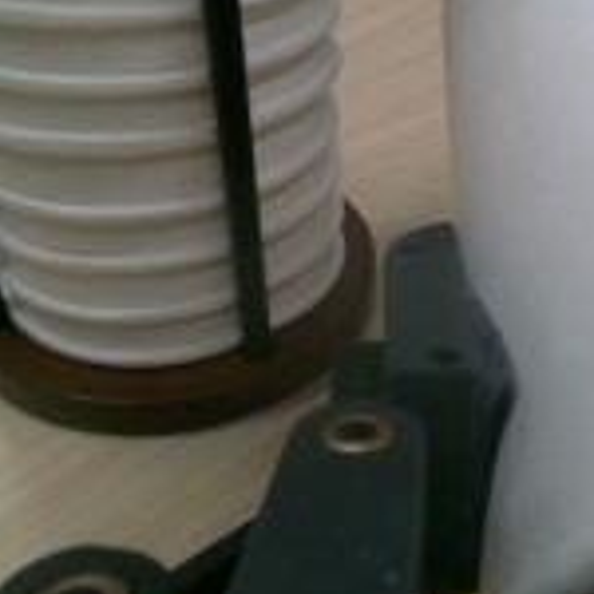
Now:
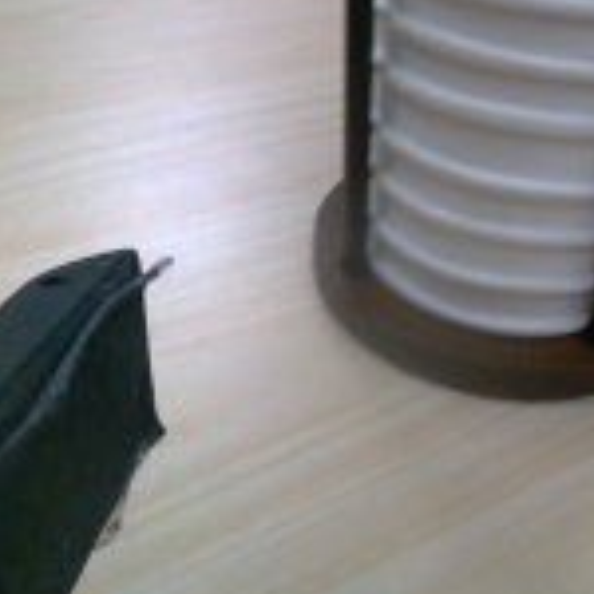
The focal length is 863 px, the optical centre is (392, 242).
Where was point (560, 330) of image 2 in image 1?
[213, 351]
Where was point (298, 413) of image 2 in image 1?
out of view
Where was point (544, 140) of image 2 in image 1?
[123, 162]
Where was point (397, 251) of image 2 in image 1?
[26, 299]
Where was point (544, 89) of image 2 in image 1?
[104, 109]
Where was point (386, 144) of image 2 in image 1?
out of view
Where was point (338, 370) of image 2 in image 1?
out of view
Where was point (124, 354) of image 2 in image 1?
on the gripper
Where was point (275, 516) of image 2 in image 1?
out of view
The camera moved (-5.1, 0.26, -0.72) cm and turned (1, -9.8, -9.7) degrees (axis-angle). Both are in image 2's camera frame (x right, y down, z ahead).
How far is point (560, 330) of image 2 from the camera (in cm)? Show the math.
In image 1: (213, 351)
Lens distortion: small
Corrected for the turn = (213, 351) rotated by (-1, 9.8, 9.7) degrees = (346, 345)
Shift in x = 346 − 560 = -214 px
Pixels from centre = 346 − 392 = -46 px
Depth = (focal length × move right − pixels from centre × move ahead) / shift = (863 × (-5.1) − (-46) × (-0.72)) / (-214) = (-4401.3 − 33.12) / (-214) = -4434.42 / (-214) = 20.7 cm
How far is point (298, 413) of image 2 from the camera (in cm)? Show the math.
In image 1: out of view, so can't triangulate
Estimated depth ≈ 19.8 cm
